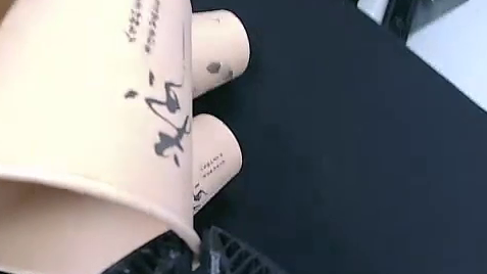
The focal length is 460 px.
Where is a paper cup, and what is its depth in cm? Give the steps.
Position in the image: (221, 40)
Edges: (219, 10), (222, 83)
Size in the image = sqrt((222 - 219)^2 + (83 - 10)^2) = 73 px
Real size ≈ 5.5 cm
Depth = focal length * real size / size in the image = 460 * 5.5 / 73 = 34.7 cm
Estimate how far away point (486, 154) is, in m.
0.511
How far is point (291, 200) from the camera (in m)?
0.405
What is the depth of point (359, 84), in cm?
46.2
